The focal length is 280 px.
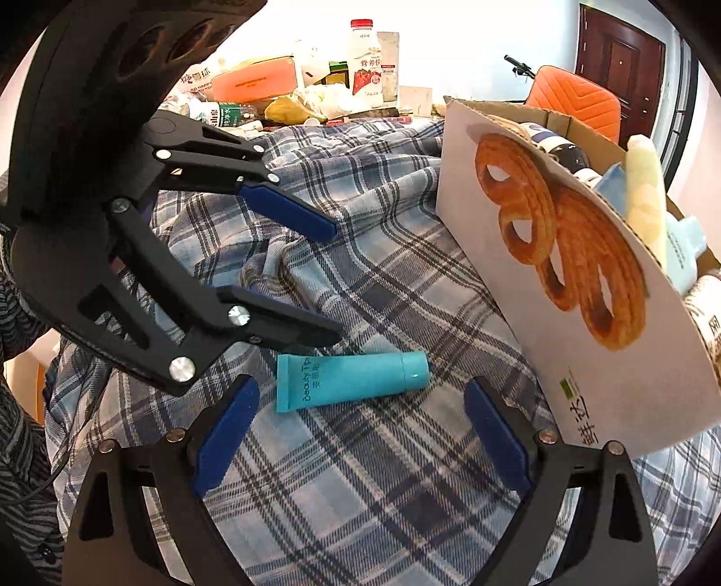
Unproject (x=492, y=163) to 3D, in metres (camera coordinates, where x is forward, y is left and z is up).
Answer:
(0.119, -0.069, 0.071)

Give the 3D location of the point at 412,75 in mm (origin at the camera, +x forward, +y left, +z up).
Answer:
(907, -235, 994)

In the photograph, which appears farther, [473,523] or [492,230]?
[492,230]

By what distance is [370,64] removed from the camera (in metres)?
0.363

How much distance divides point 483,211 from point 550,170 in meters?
0.060

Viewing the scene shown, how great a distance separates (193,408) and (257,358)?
0.046 m

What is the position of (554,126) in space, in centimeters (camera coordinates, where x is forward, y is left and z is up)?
(15.4, -16.4, 14.7)

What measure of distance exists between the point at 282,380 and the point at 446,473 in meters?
0.085

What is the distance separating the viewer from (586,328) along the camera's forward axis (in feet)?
0.273

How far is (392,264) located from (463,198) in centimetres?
6.4

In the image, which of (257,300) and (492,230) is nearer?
(257,300)

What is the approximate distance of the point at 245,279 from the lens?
164 millimetres

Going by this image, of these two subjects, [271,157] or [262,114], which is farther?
[262,114]

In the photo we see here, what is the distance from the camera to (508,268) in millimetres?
132

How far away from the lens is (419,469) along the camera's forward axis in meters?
0.101

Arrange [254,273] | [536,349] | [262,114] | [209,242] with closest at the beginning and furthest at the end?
[536,349]
[254,273]
[209,242]
[262,114]

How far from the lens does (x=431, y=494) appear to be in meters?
0.093

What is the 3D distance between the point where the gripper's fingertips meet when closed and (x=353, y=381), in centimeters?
1.2

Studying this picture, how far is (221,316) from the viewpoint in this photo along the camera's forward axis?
0.270ft

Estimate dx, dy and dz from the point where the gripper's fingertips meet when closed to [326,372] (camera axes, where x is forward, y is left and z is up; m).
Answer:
(-0.008, 0.016, 0.005)

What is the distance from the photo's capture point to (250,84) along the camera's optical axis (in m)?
0.328

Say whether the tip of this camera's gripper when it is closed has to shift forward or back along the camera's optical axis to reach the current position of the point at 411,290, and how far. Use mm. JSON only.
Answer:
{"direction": "forward", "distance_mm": 35}

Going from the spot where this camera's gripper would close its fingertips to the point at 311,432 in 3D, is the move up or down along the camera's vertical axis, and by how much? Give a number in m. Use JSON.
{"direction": "down", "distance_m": 0.024}

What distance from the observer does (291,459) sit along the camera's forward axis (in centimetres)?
10.9

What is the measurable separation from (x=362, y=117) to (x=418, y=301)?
1.149ft

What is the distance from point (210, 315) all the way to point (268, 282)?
0.278 feet

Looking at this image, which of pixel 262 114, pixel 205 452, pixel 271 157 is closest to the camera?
pixel 205 452
